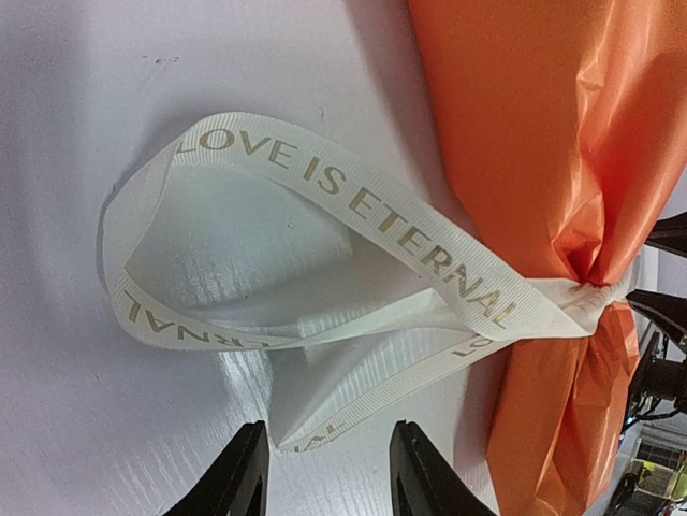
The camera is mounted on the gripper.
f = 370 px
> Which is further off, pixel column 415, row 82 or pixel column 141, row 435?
pixel column 415, row 82
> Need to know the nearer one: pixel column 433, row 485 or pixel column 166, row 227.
pixel column 433, row 485
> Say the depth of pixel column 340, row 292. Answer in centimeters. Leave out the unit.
13.0
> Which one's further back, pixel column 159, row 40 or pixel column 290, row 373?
pixel column 290, row 373
